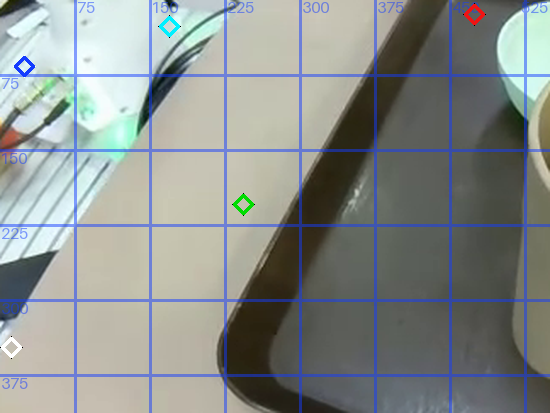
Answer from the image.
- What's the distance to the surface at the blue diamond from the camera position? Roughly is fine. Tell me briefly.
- Around 0.82 m.
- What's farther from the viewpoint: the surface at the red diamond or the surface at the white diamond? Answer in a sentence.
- The surface at the red diamond is further away.
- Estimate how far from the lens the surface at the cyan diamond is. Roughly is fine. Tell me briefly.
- About 0.68 m.
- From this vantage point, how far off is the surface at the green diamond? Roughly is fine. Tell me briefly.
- 0.41 m, roughly.
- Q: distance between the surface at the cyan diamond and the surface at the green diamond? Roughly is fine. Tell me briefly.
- Approximately 0.36 m.
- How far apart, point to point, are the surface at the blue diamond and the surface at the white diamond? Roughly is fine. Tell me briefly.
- ~0.55 m
